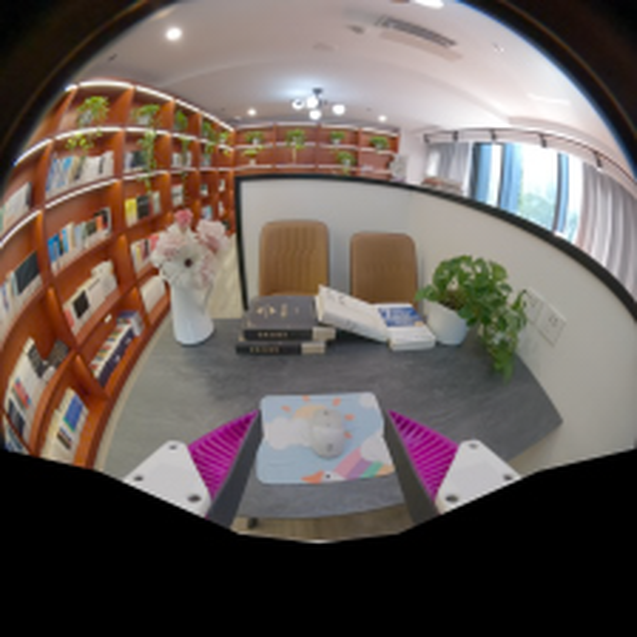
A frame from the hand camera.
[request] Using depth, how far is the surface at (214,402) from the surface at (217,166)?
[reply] 167.9 inches
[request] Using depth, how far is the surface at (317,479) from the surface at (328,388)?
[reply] 8.8 inches
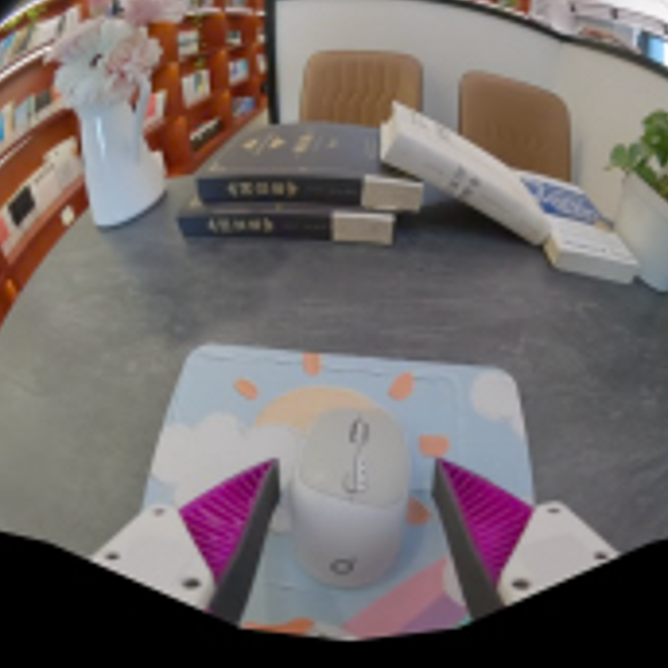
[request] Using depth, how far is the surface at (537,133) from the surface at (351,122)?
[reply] 24.4 inches
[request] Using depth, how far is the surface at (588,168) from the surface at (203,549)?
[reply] 50.1 inches
